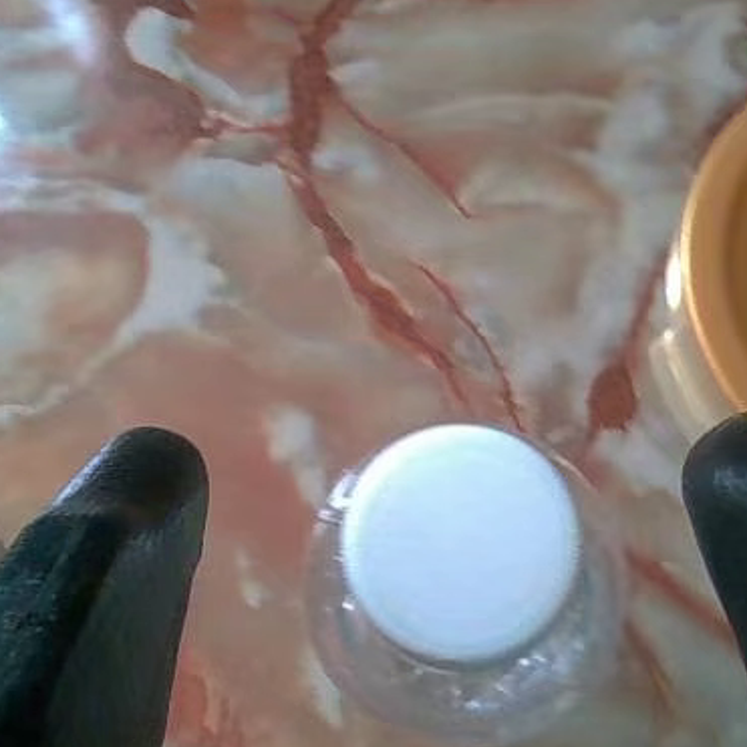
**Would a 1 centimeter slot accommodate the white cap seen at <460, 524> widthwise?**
No

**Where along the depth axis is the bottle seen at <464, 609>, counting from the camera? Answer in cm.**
Roughly 9.3 centimeters

